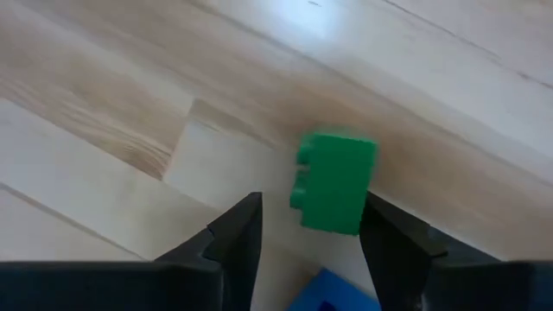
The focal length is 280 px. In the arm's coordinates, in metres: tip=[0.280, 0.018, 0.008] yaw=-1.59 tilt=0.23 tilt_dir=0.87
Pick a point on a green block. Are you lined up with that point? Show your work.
Green block: at (334, 180)
Going straight down, the gripper lands at: (306, 205)
Error right in the picture ≈ 0.010 m
Error up in the picture ≈ 0.016 m
Picture right, in the arm's axes = (cos(yaw), sin(yaw)) = (cos(-1.59), sin(-1.59)) = (-0.019, -1.000)
Picture up, in the arm's axes = (-sin(yaw), cos(yaw)) = (1.000, -0.019)
Move = error right · picture right + error up · picture up = 0.010 · (-0.019, -1.000) + 0.016 · (1.000, -0.019) = (0.016, -0.010) m
Goal = tip + move = (0.280, 0.018) + (0.016, -0.010) = (0.296, 0.008) m
Distance to move = √(0.016² + (-0.010)²) = 0.019 m
Lined up (within 0.02 m)? 0.019 < 0.02, so yes
